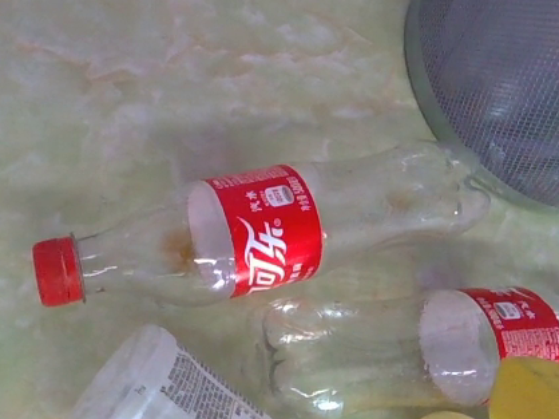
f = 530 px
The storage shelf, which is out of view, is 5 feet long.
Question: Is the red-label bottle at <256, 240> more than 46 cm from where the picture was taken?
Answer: no

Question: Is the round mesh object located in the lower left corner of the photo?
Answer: No, the round mesh object is in the upper right corner.

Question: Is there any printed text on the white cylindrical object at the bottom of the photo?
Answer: Yes, there is.

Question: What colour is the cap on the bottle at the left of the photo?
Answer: Red.

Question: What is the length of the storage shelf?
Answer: 5 feet.

